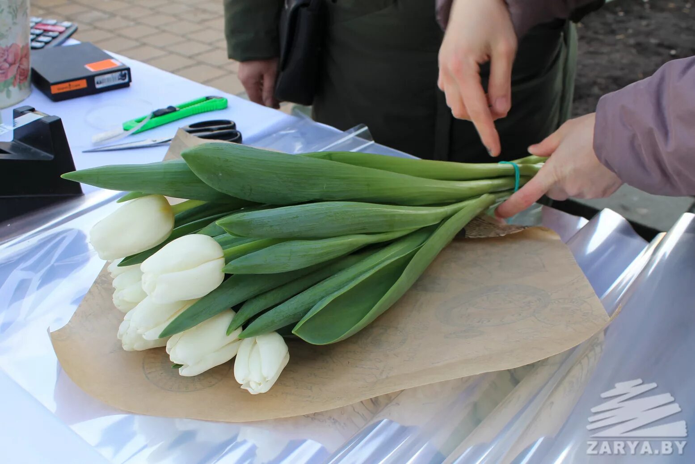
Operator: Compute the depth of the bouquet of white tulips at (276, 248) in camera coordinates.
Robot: I'd say 78 centimeters.
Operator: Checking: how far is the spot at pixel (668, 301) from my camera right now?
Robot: Around 85 centimeters.
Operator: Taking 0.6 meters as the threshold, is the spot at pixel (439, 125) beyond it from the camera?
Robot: yes
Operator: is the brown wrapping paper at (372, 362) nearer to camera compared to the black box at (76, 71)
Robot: yes
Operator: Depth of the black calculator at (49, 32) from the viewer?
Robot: Roughly 138 centimeters.
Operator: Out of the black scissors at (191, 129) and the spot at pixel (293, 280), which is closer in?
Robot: Going with the spot at pixel (293, 280).
